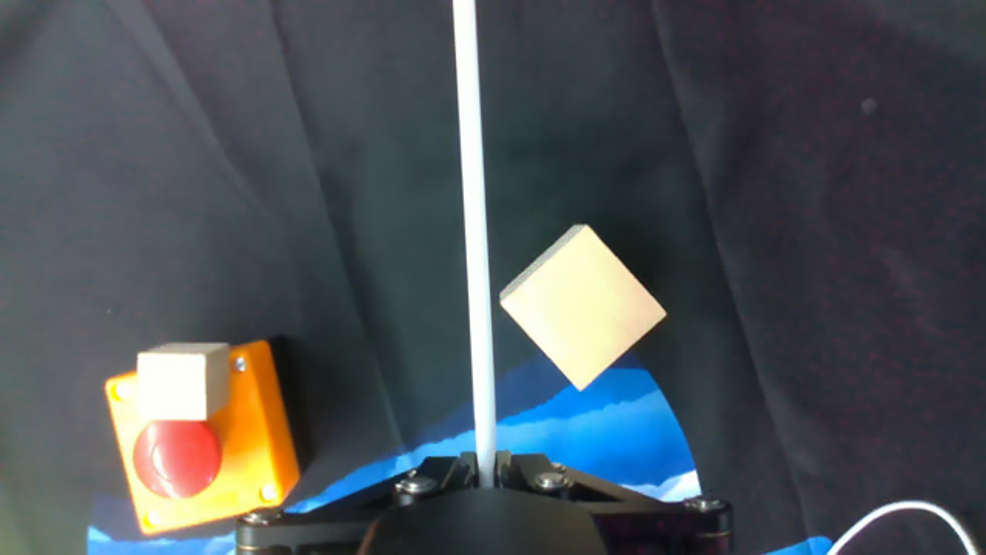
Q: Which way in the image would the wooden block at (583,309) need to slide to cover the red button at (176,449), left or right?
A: Left.
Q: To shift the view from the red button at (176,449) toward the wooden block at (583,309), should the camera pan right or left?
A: Right.
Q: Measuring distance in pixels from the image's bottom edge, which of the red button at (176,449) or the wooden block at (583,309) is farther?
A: The wooden block.
